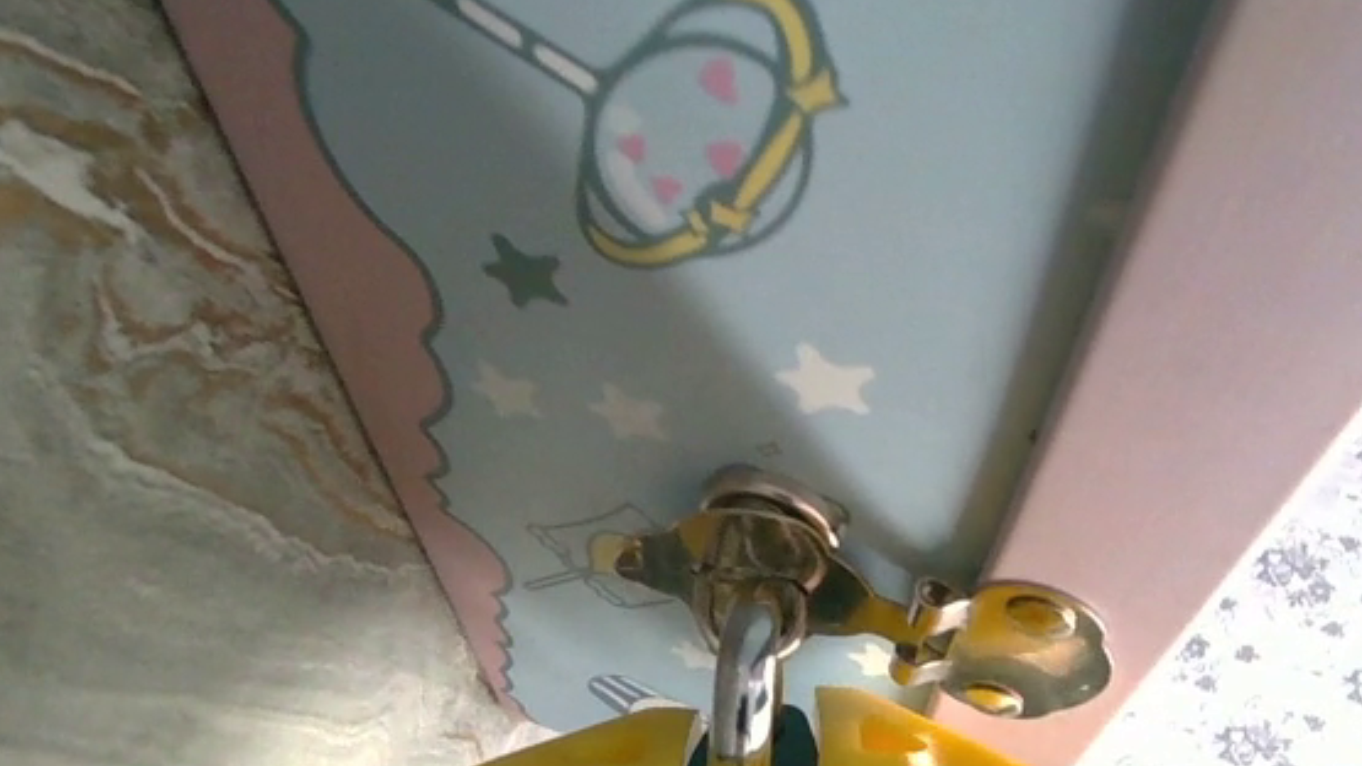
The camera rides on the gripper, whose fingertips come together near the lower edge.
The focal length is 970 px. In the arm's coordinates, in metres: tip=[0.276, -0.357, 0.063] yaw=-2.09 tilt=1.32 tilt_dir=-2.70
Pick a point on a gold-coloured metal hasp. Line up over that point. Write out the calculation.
Gold-coloured metal hasp: pixel (1014, 649)
Going straight down, the gripper lands at: (309, 606)
Error right in the picture: about 0.015 m
Error up in the picture: about 0.010 m (measured in the arm's xy plane; from this camera angle, the point appears below the landing spot)
Picture right, in the arm's axes = (cos(yaw), sin(yaw)) = (cos(-2.09), sin(-2.09)) = (-0.496, -0.868)
Picture up, in the arm's axes = (-sin(yaw), cos(yaw)) = (0.868, -0.496)
Move = error right * picture right + error up * picture up = 0.015 * (-0.496, -0.868) + 0.010 * (0.868, -0.496) = (0.001, -0.018) m
Target = tip + move = (0.276, -0.357) + (0.001, -0.018) = (0.277, -0.375) m
Distance to move = sqrt(0.001^2 + (-0.018)^2) = 0.018 m
Lined up before moving (within 0.02 m)? 0.018 < 0.02, so yes
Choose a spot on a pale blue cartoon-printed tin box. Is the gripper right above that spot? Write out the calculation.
Pale blue cartoon-printed tin box: pixel (747, 109)
Going straight down, the gripper lands at: (309, 606)
Error right in the picture: about 0.026 m
Error up in the picture: about 0.057 m
Picture right, in the arm's axes = (cos(yaw), sin(yaw)) = (cos(-2.09), sin(-2.09)) = (-0.496, -0.868)
Picture up, in the arm's axes = (-sin(yaw), cos(yaw)) = (0.868, -0.496)
Move = error right * picture right + error up * picture up = 0.026 * (-0.496, -0.868) + 0.057 * (0.868, -0.496) = (0.037, -0.051) m
Target = tip + move = (0.276, -0.357) + (0.037, -0.051) = (0.313, -0.408) m
Distance to move = sqrt(0.037^2 + (-0.051)^2) = 0.063 m
Lined up (within 0.02 m)? 0.063 >= 0.02, so no
